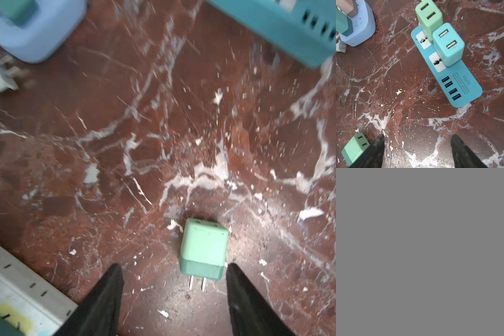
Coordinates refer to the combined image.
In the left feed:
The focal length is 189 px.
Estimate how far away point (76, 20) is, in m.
0.198
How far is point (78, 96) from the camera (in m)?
0.202
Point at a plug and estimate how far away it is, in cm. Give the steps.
Position in the image: (204, 250)
Endpoints: (179, 251), (226, 257)
Apparent size = sqrt((226 - 179)^2 + (257 - 251)^2) = 47 px
Actual size: about 4.4 cm
Distance = focal length * actual size / apparent size = 189 * 4.4 / 47 = 17.7 cm
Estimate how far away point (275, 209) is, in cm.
20.9
